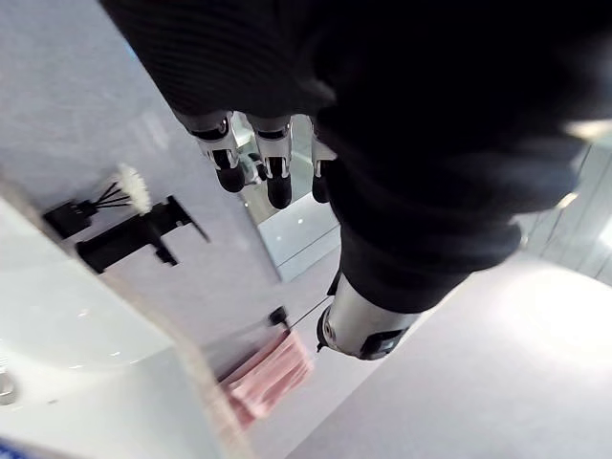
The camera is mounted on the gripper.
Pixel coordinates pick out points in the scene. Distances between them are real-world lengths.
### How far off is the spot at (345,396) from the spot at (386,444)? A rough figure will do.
24 centimetres

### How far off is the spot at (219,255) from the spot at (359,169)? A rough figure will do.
63 centimetres

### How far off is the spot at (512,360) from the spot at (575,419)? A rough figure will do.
28 centimetres

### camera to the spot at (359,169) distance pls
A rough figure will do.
6 centimetres

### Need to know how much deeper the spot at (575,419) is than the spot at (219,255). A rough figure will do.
42 centimetres

